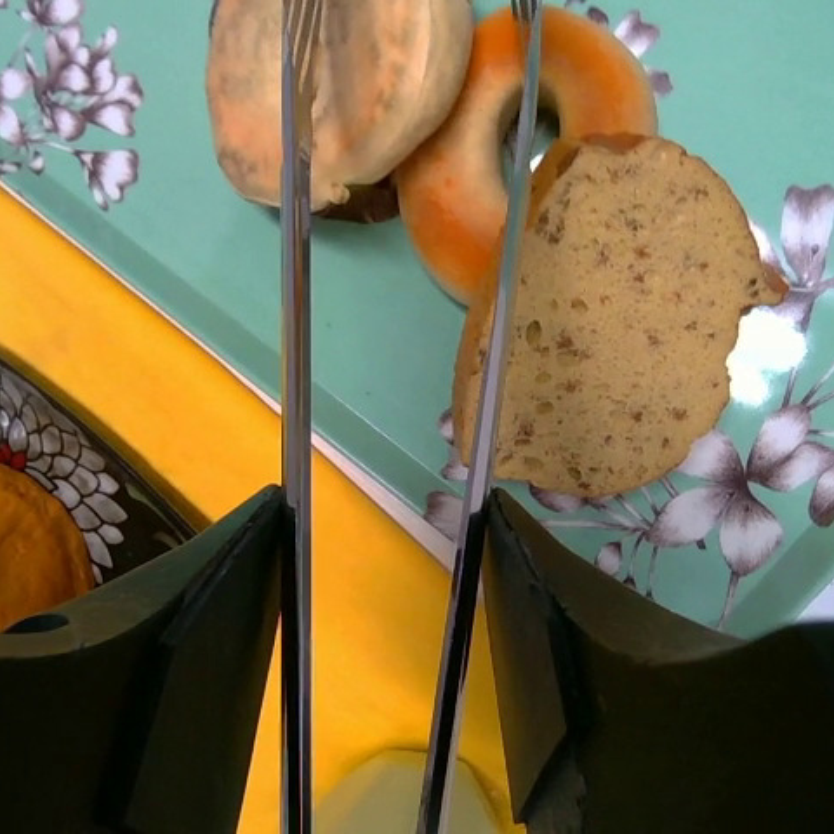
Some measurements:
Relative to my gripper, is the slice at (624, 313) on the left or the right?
right
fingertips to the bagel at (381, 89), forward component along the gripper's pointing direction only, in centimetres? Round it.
12 centimetres
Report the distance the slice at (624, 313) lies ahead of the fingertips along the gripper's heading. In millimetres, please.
68 millimetres
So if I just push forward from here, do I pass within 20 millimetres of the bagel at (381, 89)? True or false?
false
